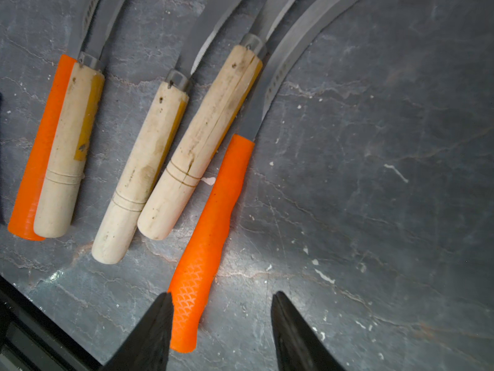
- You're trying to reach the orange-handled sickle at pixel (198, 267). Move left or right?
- left
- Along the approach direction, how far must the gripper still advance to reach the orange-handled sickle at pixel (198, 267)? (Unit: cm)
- 3.8 cm
